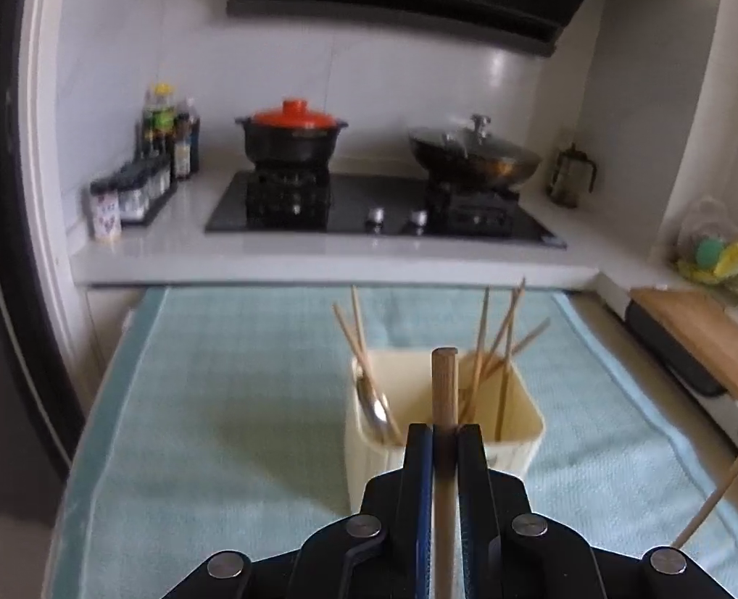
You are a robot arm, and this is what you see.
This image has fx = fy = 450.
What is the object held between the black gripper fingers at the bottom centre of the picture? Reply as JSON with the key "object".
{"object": "wooden chopstick"}
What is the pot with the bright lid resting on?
The pot is on the left burner of the black stove.
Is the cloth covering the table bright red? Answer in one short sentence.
No, the cloth is a pale blue-green.
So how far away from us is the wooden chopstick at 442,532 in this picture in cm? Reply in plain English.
It's 10.9 cm away.
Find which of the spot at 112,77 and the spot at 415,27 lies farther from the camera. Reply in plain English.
The spot at 415,27 is deeper.
